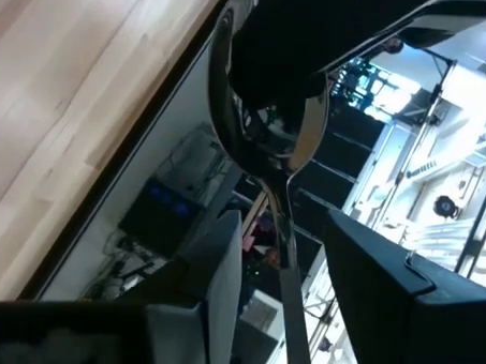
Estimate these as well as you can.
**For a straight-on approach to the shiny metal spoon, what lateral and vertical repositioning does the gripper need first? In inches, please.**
0.2 to the left, then 0.8 up

